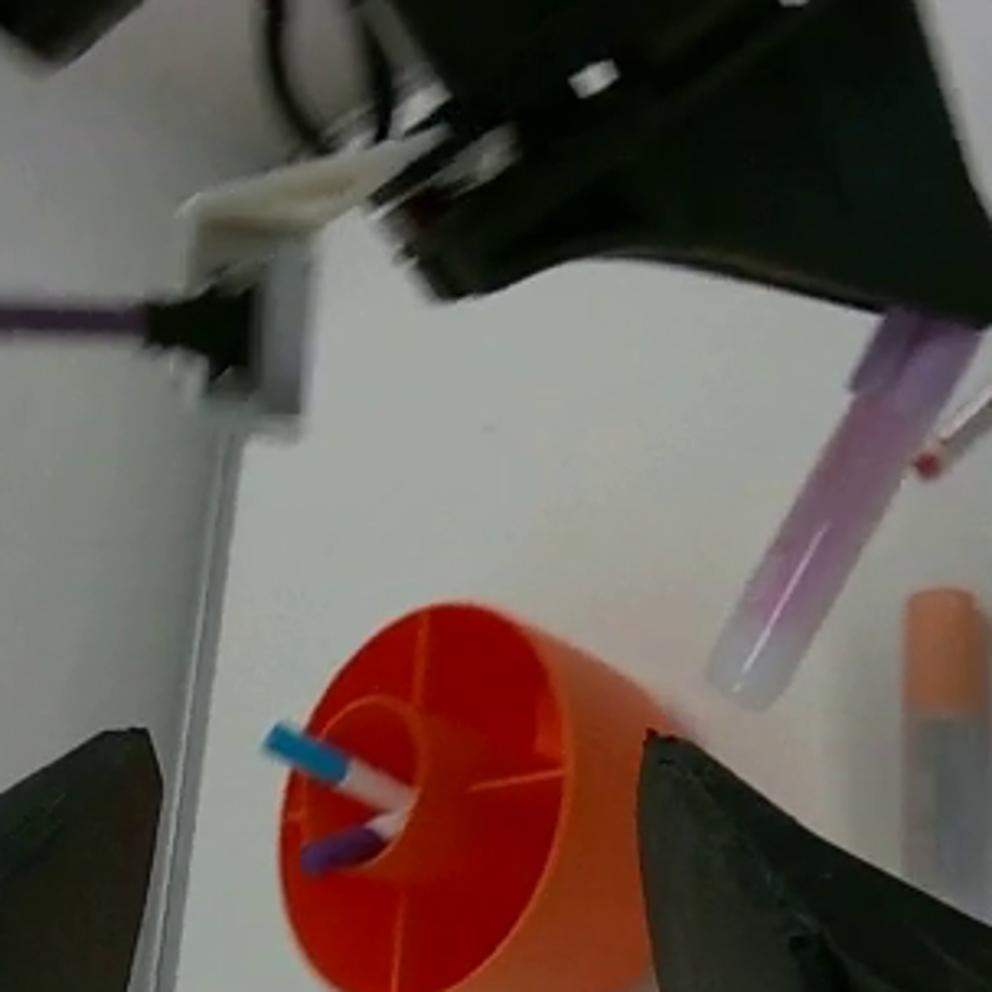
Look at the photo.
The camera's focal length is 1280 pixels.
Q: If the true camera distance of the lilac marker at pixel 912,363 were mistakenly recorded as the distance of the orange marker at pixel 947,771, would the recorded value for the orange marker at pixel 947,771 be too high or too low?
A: too low
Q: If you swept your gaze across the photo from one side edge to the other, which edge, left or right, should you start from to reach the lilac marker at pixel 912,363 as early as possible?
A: right
